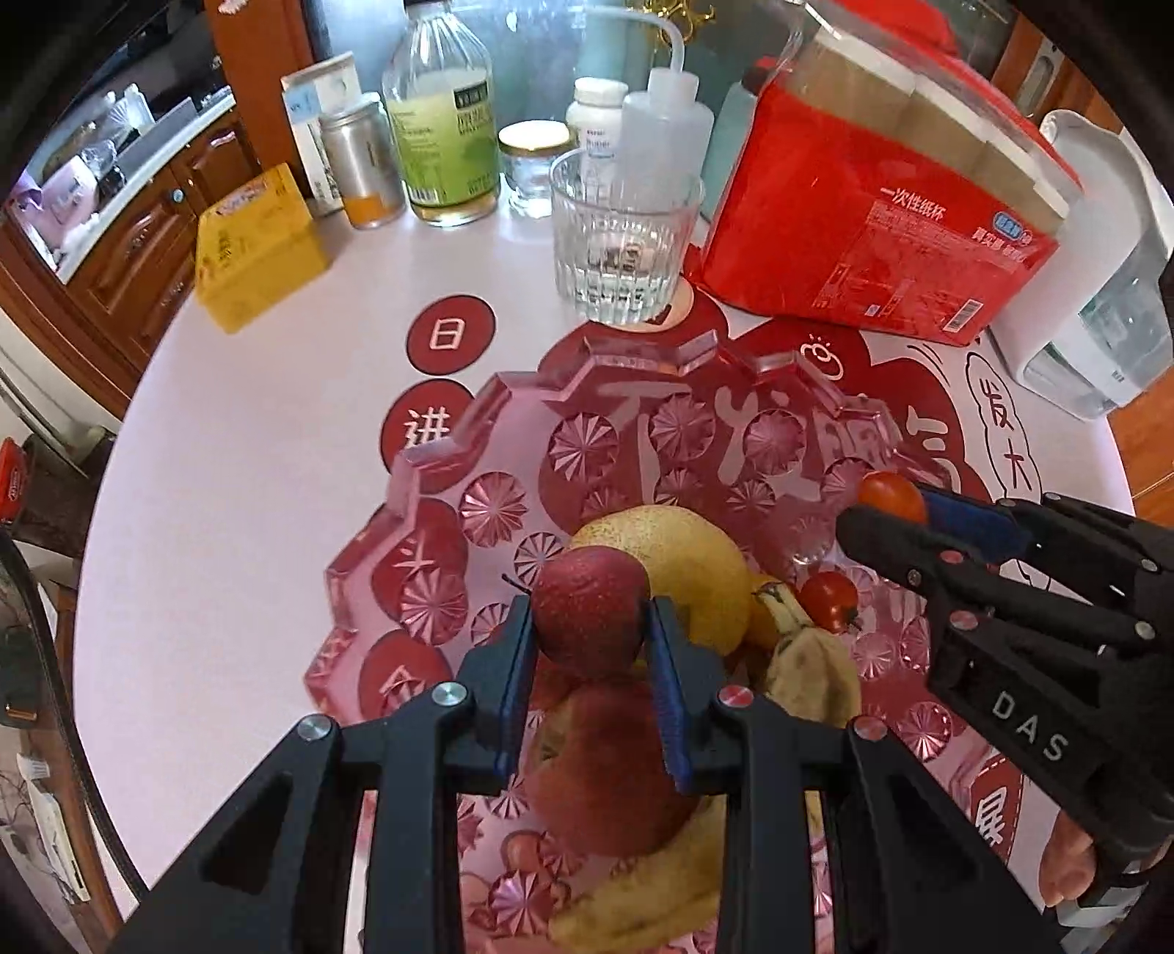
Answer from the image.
Planning a pinch grasp on the red apple at (x=588, y=597): how wide is it? Tell me briefly. 2.8 cm or so.
What is the depth value of the banana at (x=662, y=879)? Tell me briefly. Around 9.5 cm.
What's the camera depth reading for the red apple at (x=588, y=597)? Tell me briefly. Approximately 10.6 cm.
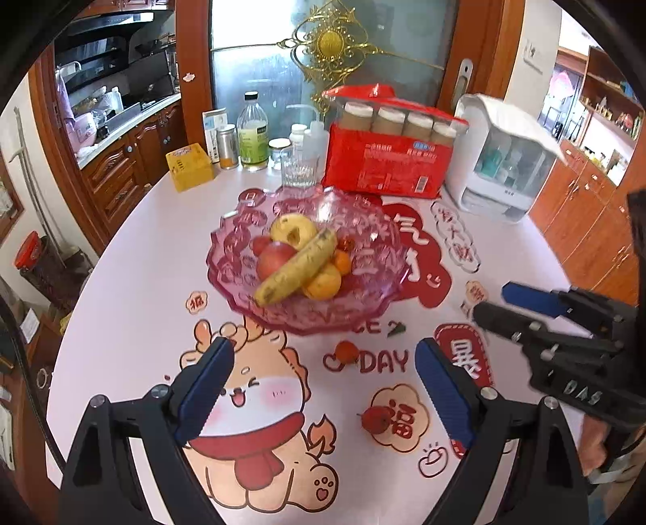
Planning a pinch grasp on the banana at (x=299, y=270): how wide is it? Tell me briefly. 3.2 cm or so.
What is the depth value of the banana at (x=299, y=270)? Tell me briefly. Around 28.1 cm.
What's the camera depth reading for the small orange at (x=346, y=352)? Tell me briefly. Approximately 29.2 cm.
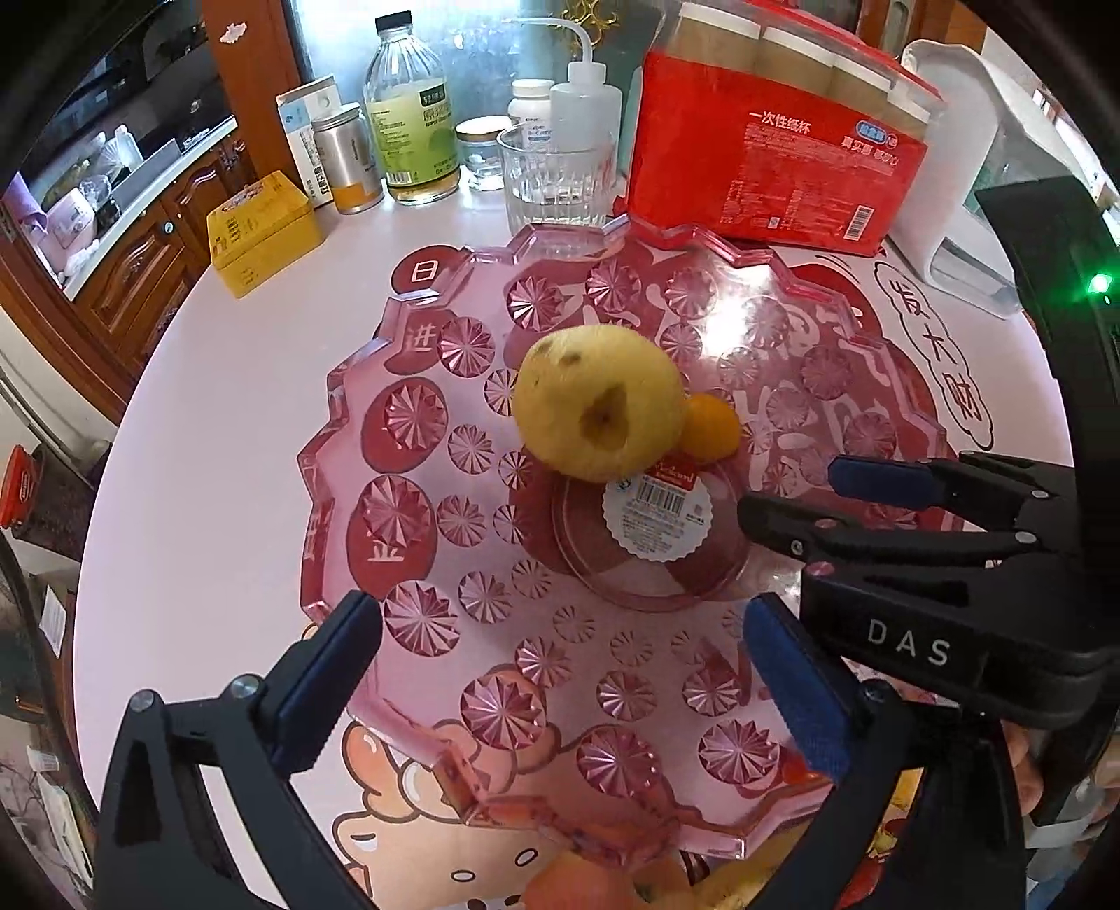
Planning a pinch grasp on the yellow pear at (x=596, y=393): how wide is it? Tell me briefly. 7.2 cm or so.
What is the depth value of the yellow pear at (x=596, y=393)? Tell me briefly. Around 16.1 cm.
What's the camera depth reading for the yellow box? Tell me briefly. Approximately 26.4 cm.
